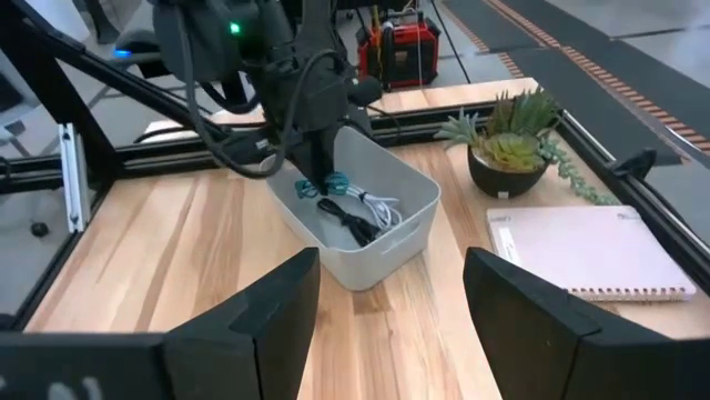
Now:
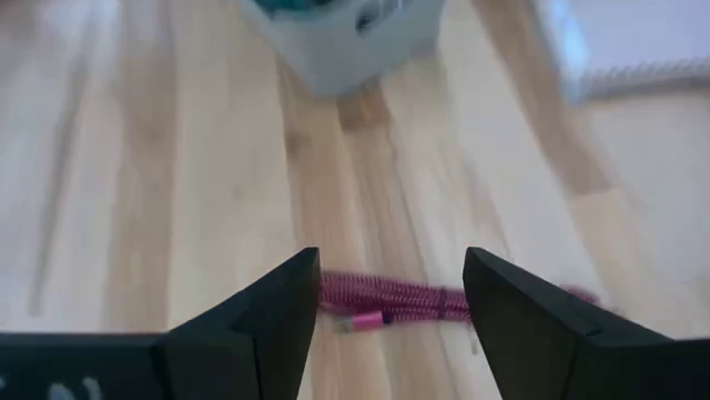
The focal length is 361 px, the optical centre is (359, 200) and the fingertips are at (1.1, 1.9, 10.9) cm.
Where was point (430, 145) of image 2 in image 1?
[417, 330]
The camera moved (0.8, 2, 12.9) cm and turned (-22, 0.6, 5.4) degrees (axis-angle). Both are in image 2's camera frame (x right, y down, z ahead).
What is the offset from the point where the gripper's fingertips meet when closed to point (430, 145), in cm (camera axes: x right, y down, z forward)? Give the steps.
Match in image 1: (417, 330)
Lens distortion: small
With the camera's turn undone = (417, 330) rotated by (22, -0.6, -5.4) degrees = (415, 181)
Shift in y = 181 − 145 = 36 px
Pixels from centre = 181 − 200 = -19 px
Depth = (focal length × move down − pixels from centre × move ahead) / shift = (361 × 2 − (-19) × 12.9) / 36 = (722 − (-245.1)) / 36 = 967.1 / 36 = 26.9 cm
Right of the camera = (x − centre x) × depth / focal length = (430 − 359) × 26.9 / 361 = 5.3 cm
Down from the camera = (y − centre y) × depth / focal length = (145 − 200) × 26.9 / 361 = -4.1 cm
Offset = (right, down, depth) − fingertips = (5.3, -4.1, 26.9) − (1.1, 1.9, 10.9) = (4.2, -6.0, 16.0) cm
Is that point where the fingertips would close? no
